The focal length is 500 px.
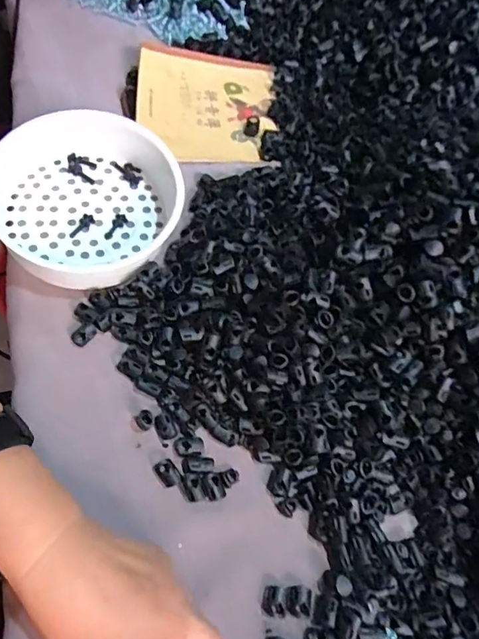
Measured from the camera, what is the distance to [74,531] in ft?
0.836

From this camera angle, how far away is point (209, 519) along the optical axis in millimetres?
350

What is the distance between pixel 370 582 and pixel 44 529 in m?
0.223

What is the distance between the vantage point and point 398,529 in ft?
1.260

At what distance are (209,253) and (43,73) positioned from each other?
1.066ft

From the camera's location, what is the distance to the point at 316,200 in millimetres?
458

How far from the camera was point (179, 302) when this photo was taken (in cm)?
40.3

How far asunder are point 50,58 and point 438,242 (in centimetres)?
45.7

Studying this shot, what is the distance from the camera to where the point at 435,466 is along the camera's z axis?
39.6 centimetres

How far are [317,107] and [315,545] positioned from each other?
1.404ft

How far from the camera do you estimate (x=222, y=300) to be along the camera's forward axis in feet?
1.332

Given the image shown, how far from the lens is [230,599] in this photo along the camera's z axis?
33.4 centimetres

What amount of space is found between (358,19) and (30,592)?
62.1cm

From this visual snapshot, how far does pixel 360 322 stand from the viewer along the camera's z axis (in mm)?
406

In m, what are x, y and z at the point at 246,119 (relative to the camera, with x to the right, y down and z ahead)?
(-0.006, -0.202, 0.545)

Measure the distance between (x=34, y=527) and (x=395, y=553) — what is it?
251 mm

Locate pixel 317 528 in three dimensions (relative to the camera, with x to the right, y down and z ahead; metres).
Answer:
(0.048, 0.150, 0.361)

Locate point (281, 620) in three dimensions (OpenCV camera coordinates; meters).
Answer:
(0.023, 0.205, 0.335)
